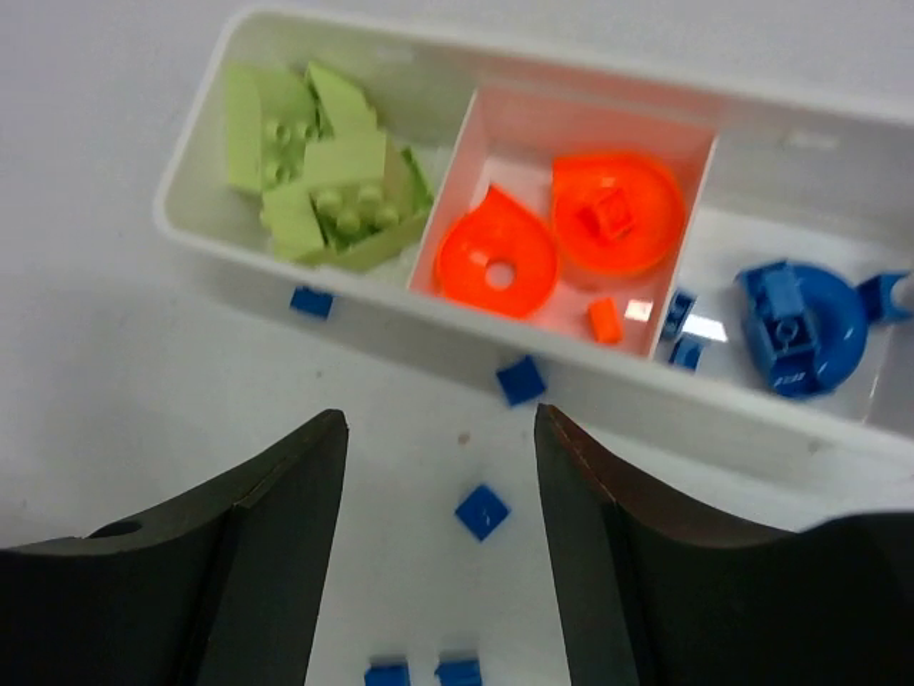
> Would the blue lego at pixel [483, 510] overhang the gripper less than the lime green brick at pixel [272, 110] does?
yes
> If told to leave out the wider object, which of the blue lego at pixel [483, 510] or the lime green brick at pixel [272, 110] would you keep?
the blue lego
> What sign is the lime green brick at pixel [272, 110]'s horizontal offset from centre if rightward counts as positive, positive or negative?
negative
